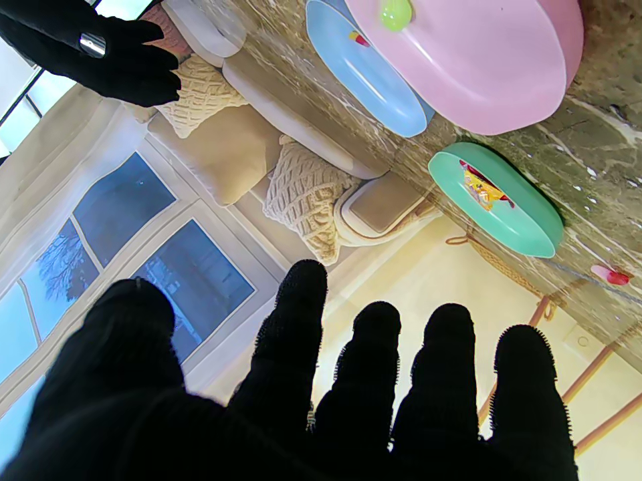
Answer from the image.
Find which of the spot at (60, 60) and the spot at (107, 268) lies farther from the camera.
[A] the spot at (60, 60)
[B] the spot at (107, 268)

[B]

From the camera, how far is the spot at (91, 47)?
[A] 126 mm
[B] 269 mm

[B]

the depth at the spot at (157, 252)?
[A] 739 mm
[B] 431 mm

[A]

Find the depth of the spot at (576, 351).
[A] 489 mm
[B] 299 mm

[A]

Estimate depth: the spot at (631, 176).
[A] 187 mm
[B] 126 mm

[A]

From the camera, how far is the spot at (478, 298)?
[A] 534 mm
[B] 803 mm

[A]

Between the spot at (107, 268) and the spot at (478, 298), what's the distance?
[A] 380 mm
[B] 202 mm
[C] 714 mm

[C]

